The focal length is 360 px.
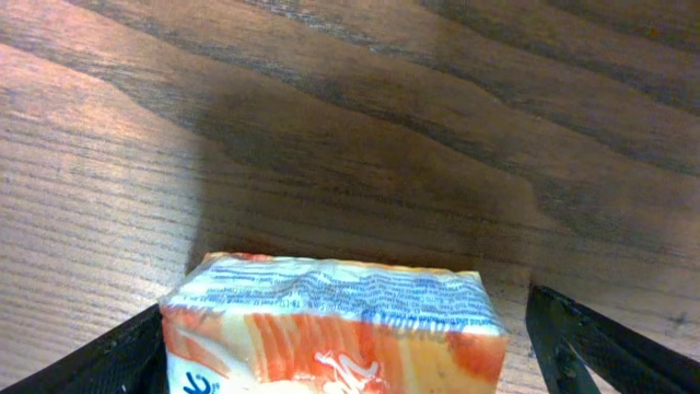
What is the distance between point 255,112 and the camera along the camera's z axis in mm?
88

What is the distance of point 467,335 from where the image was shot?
67 mm

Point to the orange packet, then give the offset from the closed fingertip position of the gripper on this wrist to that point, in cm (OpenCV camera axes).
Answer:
(327,290), offset (-0.4, -1.4, -1.6)

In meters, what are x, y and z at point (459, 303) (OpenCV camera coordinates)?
(0.024, 0.023, 0.076)

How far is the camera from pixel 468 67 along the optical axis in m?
0.08

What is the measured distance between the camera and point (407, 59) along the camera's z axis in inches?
3.27

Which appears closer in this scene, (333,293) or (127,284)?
(333,293)

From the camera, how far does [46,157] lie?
0.10 m

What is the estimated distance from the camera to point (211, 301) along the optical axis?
7.3 cm

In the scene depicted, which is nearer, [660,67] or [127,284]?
[660,67]

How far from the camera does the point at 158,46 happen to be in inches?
3.39

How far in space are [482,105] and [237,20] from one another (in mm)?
62

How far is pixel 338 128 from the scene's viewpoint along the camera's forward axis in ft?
0.29

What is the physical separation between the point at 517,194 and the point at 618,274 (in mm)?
36

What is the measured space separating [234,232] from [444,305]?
5.7 centimetres

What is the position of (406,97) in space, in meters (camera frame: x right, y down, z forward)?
(0.014, -0.023, 0.085)

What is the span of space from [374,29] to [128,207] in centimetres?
8.0
